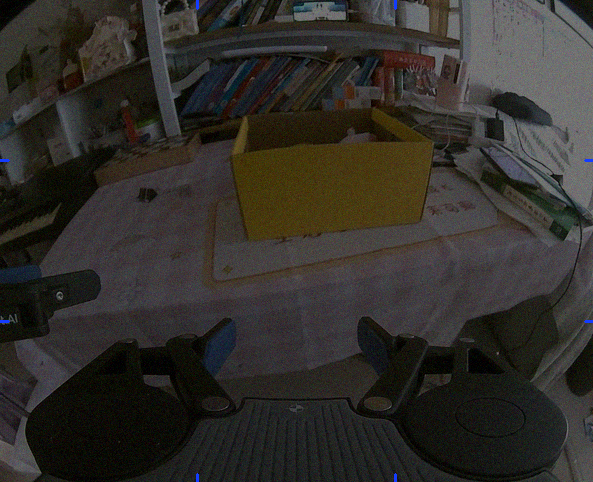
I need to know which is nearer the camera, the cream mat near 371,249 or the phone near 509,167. The cream mat
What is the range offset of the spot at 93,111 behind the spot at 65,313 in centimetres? 49.9 cm
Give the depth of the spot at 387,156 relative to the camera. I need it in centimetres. 29.1 cm
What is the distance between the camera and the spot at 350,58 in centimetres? 69.7 cm
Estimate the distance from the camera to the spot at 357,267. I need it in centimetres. 30.7 cm
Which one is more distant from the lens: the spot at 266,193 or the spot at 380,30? The spot at 380,30
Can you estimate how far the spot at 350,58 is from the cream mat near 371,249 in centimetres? 71.8 cm
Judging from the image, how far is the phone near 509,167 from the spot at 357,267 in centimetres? 40.0 cm
